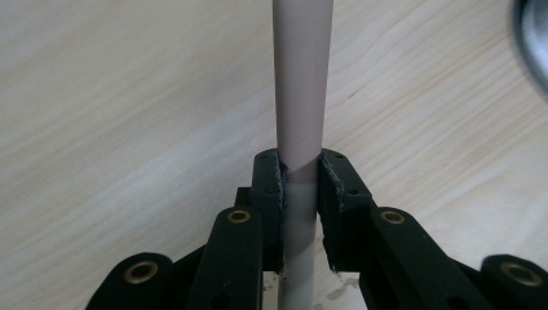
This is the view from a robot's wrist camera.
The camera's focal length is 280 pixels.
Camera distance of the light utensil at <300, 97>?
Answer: 8.0 cm
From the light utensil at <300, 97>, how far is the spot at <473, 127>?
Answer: 14.0 cm
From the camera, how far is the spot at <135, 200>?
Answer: 15.6 cm
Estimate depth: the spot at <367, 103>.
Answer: 16.8 cm
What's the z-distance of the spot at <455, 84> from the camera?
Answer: 17.1 cm
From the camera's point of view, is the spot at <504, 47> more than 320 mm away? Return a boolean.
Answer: false
